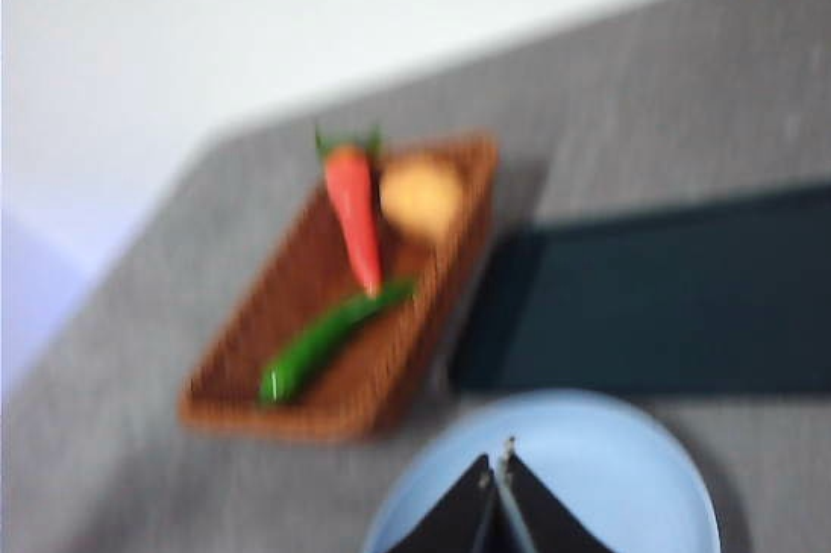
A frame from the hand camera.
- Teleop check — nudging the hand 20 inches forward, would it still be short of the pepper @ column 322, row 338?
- no
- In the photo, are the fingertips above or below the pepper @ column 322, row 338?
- below
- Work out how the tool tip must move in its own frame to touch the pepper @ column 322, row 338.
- left by 5.2 inches, down by 4.5 inches and forward by 14.9 inches
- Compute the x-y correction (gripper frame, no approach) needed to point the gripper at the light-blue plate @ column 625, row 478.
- right by 2.7 inches and down by 5.3 inches
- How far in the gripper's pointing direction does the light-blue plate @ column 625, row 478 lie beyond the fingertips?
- 8.6 inches
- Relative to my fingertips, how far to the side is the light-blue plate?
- right by 2.7 inches
